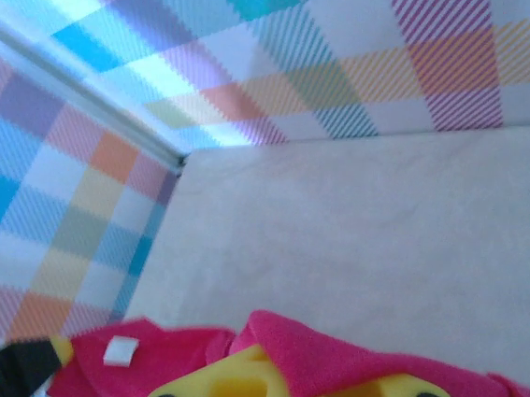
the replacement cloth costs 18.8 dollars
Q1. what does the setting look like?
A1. it's a plain pale surface bordered by colorful checked material on two sides.

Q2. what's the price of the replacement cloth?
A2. 18.8 dollars

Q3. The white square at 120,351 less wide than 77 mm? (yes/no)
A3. yes

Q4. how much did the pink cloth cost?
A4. can't tell from the photo

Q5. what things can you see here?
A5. there's some bright pink fabric, yellow and black parts at the bottom edge, colorful checked material and a plain pale surface.

